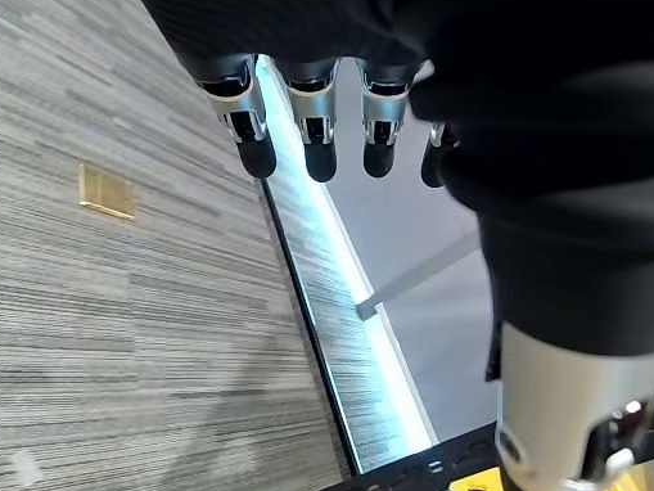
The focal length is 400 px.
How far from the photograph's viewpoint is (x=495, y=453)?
268 millimetres

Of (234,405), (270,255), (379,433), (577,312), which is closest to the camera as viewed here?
(577,312)

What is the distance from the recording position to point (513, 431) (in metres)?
0.069

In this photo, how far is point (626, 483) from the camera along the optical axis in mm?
237

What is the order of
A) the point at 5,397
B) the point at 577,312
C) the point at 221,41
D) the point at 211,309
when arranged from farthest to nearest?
1. the point at 211,309
2. the point at 5,397
3. the point at 221,41
4. the point at 577,312

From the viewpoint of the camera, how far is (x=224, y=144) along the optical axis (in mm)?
1381

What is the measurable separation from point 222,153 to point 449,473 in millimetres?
1240

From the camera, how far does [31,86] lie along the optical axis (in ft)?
2.966

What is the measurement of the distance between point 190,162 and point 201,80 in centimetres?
111.8

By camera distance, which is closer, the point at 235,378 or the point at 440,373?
the point at 235,378

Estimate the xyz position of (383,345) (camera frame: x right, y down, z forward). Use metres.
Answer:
(0.193, 0.339, 1.330)

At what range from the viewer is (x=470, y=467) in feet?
0.893

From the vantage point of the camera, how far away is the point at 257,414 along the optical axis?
85.2cm

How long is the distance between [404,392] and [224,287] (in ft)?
2.209

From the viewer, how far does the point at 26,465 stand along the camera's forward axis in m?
0.522

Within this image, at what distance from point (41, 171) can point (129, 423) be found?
50.7cm

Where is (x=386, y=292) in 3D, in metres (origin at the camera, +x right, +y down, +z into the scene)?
(0.209, 0.166, 1.390)

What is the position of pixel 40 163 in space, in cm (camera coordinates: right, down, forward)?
(-54.8, -15.3, 81.2)

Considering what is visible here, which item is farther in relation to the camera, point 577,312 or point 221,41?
point 221,41

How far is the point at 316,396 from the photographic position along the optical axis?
102.5 cm

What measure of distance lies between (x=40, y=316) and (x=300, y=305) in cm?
66.6

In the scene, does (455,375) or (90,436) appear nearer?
(90,436)

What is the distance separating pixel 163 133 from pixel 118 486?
0.896 meters
